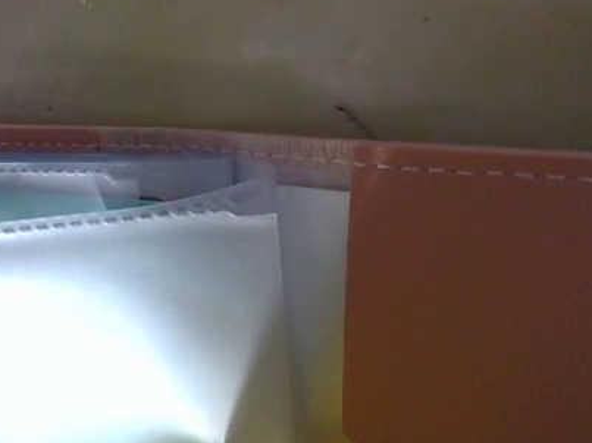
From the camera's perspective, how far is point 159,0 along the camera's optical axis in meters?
0.084

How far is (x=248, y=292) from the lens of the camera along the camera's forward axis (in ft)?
0.262

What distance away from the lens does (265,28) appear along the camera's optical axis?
7.8 cm

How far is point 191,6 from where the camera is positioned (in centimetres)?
8.2

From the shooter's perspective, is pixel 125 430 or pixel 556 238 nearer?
pixel 556 238

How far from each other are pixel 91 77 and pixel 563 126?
6.9cm

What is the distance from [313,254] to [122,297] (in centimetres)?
2.9

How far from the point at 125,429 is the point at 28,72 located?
64 mm

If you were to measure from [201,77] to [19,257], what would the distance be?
0.127 ft

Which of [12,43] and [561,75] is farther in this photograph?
[12,43]

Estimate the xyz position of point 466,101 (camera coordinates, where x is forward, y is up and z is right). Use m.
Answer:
(0.071, 0.014, 0.020)

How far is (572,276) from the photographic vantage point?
2.68 inches

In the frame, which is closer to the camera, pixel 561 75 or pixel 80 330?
pixel 561 75

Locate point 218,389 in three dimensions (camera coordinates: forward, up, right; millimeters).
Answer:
(85, -26, -12)

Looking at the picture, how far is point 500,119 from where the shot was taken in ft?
0.229

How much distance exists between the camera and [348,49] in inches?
2.94

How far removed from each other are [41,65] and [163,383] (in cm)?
5.7

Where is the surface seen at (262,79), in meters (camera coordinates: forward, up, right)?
(0.081, 0.020, -0.005)

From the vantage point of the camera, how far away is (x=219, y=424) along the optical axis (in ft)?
0.285

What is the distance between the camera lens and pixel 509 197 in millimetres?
69

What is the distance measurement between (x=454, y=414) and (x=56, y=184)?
0.065m
